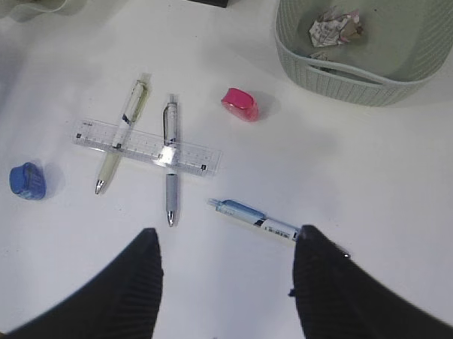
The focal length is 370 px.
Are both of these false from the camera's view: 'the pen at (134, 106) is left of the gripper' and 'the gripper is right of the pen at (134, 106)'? No.
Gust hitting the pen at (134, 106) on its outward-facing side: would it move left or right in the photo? Right.
